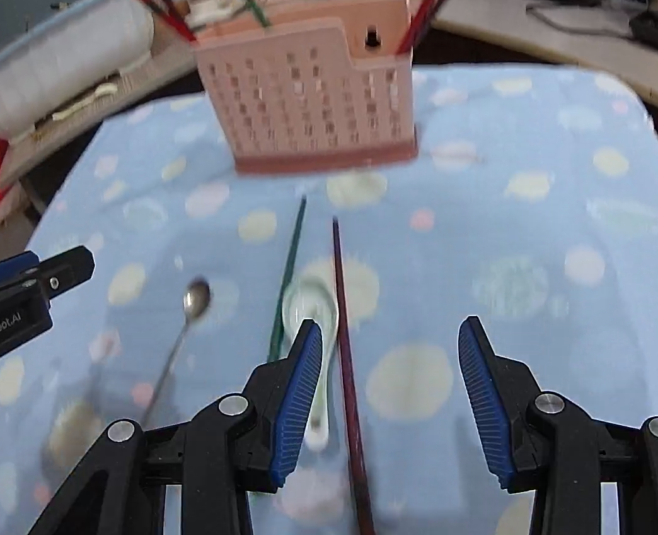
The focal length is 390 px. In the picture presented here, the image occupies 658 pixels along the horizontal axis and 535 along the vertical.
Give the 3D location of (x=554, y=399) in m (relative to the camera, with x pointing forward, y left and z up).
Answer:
(0.071, -0.048, -0.030)

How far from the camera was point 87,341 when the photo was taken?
0.295 meters

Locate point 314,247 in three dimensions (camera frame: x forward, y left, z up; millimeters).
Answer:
(306, 12, 15)

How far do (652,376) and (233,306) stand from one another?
0.288m

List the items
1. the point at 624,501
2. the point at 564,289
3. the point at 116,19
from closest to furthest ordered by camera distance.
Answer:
the point at 624,501 → the point at 564,289 → the point at 116,19

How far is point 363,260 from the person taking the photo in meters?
0.287

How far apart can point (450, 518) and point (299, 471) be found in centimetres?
8.6

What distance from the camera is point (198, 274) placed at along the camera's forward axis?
0.317 m

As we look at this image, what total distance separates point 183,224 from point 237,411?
315 millimetres

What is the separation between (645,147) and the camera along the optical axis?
268mm

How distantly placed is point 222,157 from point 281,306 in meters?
0.220

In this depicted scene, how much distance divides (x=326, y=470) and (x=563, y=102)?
41.0 centimetres

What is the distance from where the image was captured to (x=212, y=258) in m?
0.324

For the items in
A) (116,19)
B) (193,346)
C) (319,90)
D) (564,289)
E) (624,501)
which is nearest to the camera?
(624,501)

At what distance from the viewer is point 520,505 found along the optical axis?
0.155 m

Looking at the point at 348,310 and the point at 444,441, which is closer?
the point at 444,441

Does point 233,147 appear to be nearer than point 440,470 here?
No

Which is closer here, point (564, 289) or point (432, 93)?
point (564, 289)

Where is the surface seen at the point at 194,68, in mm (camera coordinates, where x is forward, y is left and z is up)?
(566, 237, 321)

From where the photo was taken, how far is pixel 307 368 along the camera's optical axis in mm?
104

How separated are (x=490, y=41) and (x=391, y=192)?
0.418 metres

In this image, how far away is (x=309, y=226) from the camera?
321 millimetres

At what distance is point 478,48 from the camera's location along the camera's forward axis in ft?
1.900
